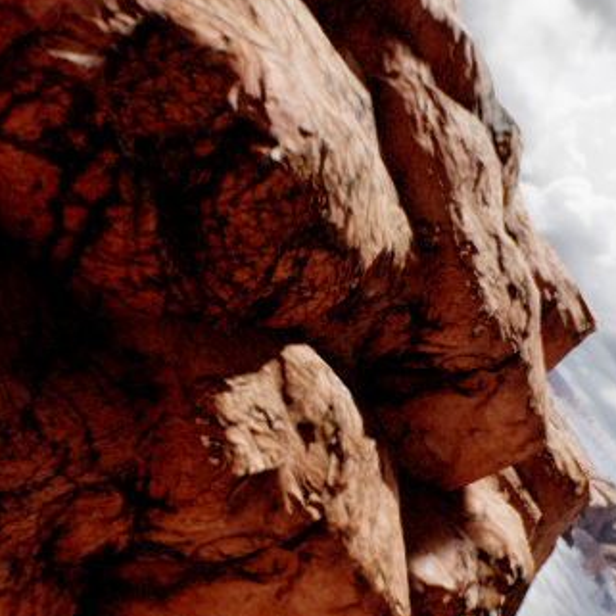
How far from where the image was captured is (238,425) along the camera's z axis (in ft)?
67.4

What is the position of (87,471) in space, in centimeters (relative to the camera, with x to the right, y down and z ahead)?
(-676, 510, 1905)

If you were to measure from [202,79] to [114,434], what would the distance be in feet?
35.7

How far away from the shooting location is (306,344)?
25.2 m

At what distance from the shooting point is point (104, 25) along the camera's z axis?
58.2 feet

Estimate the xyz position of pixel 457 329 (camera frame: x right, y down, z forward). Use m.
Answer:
(7.47, 1.12, 29.97)

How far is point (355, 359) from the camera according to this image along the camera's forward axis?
2889 centimetres

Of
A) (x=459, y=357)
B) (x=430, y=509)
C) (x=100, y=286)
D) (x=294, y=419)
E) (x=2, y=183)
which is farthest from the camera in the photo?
(x=430, y=509)

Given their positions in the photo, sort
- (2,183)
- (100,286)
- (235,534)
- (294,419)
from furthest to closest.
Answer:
(294,419) → (235,534) → (100,286) → (2,183)

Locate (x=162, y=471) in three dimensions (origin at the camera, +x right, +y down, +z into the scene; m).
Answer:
(-4.62, 5.28, 19.59)

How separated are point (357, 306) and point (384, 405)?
872cm

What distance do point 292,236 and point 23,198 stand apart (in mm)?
7806

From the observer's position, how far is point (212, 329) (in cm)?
2149

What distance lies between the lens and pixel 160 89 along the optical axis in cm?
1813

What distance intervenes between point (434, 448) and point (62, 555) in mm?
21533

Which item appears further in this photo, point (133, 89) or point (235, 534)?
point (235, 534)

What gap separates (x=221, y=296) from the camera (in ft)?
68.0

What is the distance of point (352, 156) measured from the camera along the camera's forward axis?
22258mm

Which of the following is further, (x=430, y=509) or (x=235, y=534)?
(x=430, y=509)

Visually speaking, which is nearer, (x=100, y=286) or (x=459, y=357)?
(x=100, y=286)

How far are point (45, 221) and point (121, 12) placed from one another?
6.13m

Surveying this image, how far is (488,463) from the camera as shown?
3574 cm

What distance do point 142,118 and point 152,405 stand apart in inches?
342
